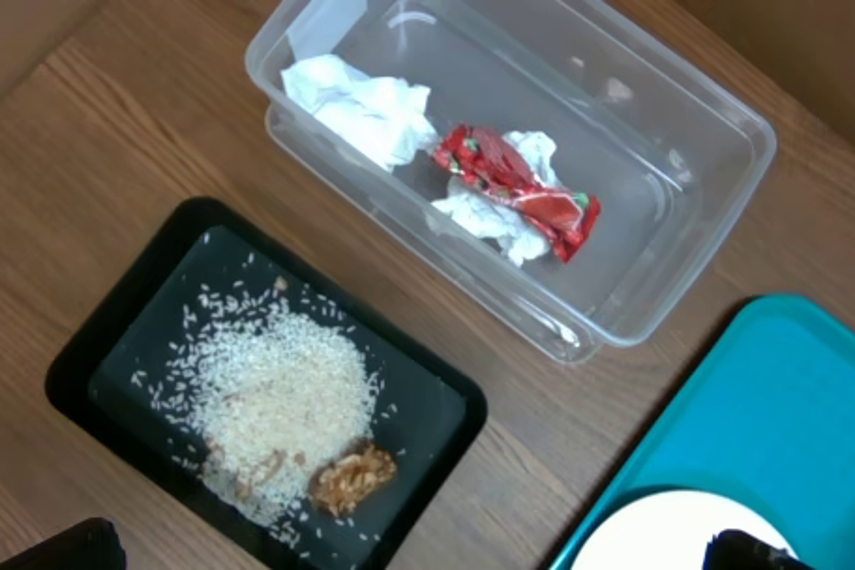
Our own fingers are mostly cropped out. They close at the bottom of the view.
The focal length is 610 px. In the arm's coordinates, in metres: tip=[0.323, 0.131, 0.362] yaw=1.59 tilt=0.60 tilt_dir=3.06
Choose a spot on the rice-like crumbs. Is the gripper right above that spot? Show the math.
Rice-like crumbs: pixel (284, 383)
Where the gripper would land: (381, 455)
Error right in the picture ≈ -0.075 m
Error up in the picture ≈ 0.051 m
Picture right, in the arm's axes = (cos(yaw), sin(yaw)) = (cos(1.59), sin(1.59)) = (-0.019, 1.000)
Picture up, in the arm's axes = (-sin(yaw), cos(yaw)) = (-1.000, -0.019)
Move = error right × picture right + error up × picture up = -0.075 × (-0.019, 1.000) + 0.051 × (-1.000, -0.019) = (-0.050, -0.076) m
Goal = tip + move = (0.323, 0.131) + (-0.050, -0.076) = (0.273, 0.055) m
Length of the move = √((-0.050)² + (-0.076)²) = 0.091 m
Lined up (within 0.02 m)? 0.091 ≥ 0.02, so no
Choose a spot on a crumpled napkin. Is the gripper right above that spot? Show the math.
Crumpled napkin: pixel (359, 109)
Where the gripper would land: (381, 455)
Error right in the picture ≈ -0.022 m
Error up in the picture ≈ 0.254 m
Picture right, in the arm's axes = (cos(yaw), sin(yaw)) = (cos(1.59), sin(1.59)) = (-0.019, 1.000)
Picture up, in the arm's axes = (-sin(yaw), cos(yaw)) = (-1.000, -0.019)
Move = error right × picture right + error up × picture up = -0.022 × (-0.019, 1.000) + 0.254 × (-1.000, -0.019) = (-0.254, -0.027) m
Goal = tip + move = (0.323, 0.131) + (-0.254, -0.027) = (0.069, 0.104) m
Length of the move = √((-0.254)² + (-0.027)²) = 0.255 m
Lined up (within 0.02 m)? 0.255 ≥ 0.02, so no
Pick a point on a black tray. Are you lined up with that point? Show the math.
Black tray: pixel (68, 375)
Where the gripper would land: (381, 455)
Error right in the picture ≈ -0.229 m
Error up in the picture ≈ 0.054 m
Picture right, in the arm's axes = (cos(yaw), sin(yaw)) = (cos(1.59), sin(1.59)) = (-0.019, 1.000)
Picture up, in the arm's axes = (-sin(yaw), cos(yaw)) = (-1.000, -0.019)
Move = error right × picture right + error up × picture up = -0.229 × (-0.019, 1.000) + 0.054 × (-1.000, -0.019) = (-0.050, -0.230) m
Goal = tip + move = (0.323, 0.131) + (-0.050, -0.230) = (0.273, -0.099) m
Length of the move = √((-0.050)² + (-0.230)²) = 0.235 m
Lined up (within 0.02 m)? 0.235 ≥ 0.02, so no
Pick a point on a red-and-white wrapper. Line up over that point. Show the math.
Red-and-white wrapper: pixel (518, 188)
Where the gripper would land: (381, 455)
Error right in the picture ≈ 0.093 m
Error up in the picture ≈ 0.189 m
Picture right, in the arm's axes = (cos(yaw), sin(yaw)) = (cos(1.59), sin(1.59)) = (-0.019, 1.000)
Picture up, in the arm's axes = (-sin(yaw), cos(yaw)) = (-1.000, -0.019)
Move = error right × picture right + error up × picture up = 0.093 × (-0.019, 1.000) + 0.189 × (-1.000, -0.019) = (-0.191, 0.089) m
Goal = tip + move = (0.323, 0.131) + (-0.191, 0.089) = (0.132, 0.220) m
Length of the move = √((-0.191)² + 0.089²) = 0.211 m
Lined up already (within 0.02 m)? 0.211 ≥ 0.02, so no
